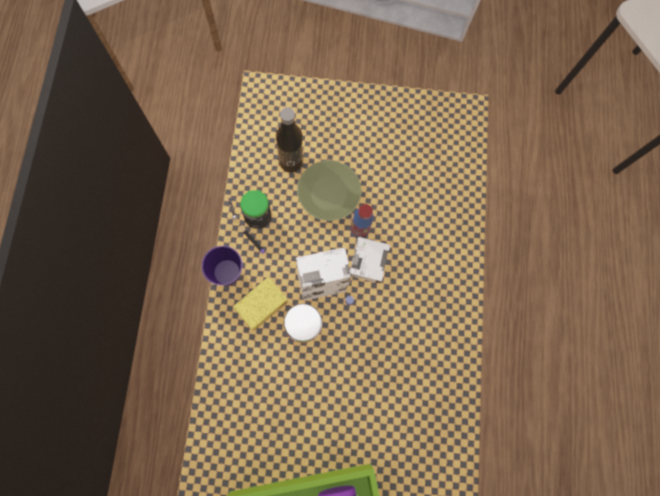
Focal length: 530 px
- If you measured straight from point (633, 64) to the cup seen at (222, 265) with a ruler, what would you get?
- 190.3 cm
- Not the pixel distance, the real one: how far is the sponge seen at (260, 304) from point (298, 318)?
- 9.0 cm
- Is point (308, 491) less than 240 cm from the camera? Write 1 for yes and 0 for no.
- 1
